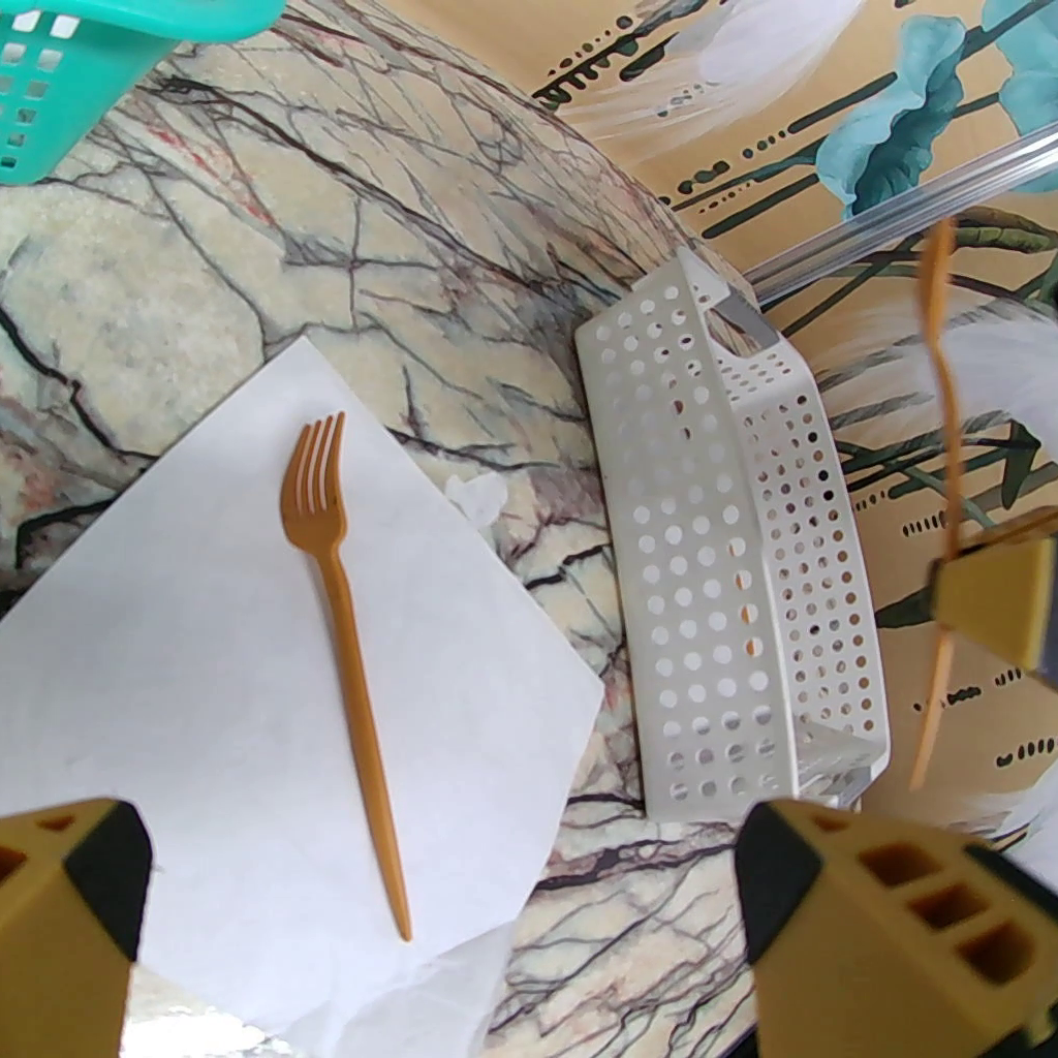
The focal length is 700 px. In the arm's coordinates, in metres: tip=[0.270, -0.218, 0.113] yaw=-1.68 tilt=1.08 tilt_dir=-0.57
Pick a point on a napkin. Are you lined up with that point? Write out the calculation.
Napkin: at (163, 674)
Spot straight below the gripper: (166, 804)
Error right in the image ~ -0.003 m
Error up in the image ~ 0.036 m
Image right, in the arm's axes = (cos(yaw), sin(yaw)) = (cos(-1.68), sin(-1.68)) = (-0.109, -0.994)
Image up, in the arm's axes = (-sin(yaw), cos(yaw)) = (0.994, -0.109)
Move = error right * image right + error up * image up = -0.003 * (-0.109, -0.994) + 0.036 * (0.994, -0.109) = (0.036, -0.001) m
Target = tip + move = (0.270, -0.218) + (0.036, -0.001) = (0.306, -0.219) m
Distance to move = sqrt(0.036**2 + (-0.001)**2) = 0.036 m
Lined up (within 0.02 m)? 0.036 >= 0.02, so no
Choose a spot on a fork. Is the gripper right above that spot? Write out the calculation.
Fork: at (311, 487)
Spot straight below the gripper: (166, 804)
Error right in the image ~ 0.035 m
Error up in the image ~ 0.100 m
Image right, in the arm's axes = (cos(yaw), sin(yaw)) = (cos(-1.68), sin(-1.68)) = (-0.109, -0.994)
Image up, in the arm's axes = (-sin(yaw), cos(yaw)) = (0.994, -0.109)
Move = error right * image right + error up * image up = 0.035 * (-0.109, -0.994) + 0.100 * (0.994, -0.109) = (0.096, -0.046) m
Target = tip + move = (0.270, -0.218) + (0.096, -0.046) = (0.366, -0.264) m
Distance to move = sqrt(0.096**2 + (-0.046)**2) = 0.106 m
Lined up (within 0.02 m)? 0.106 >= 0.02, so no
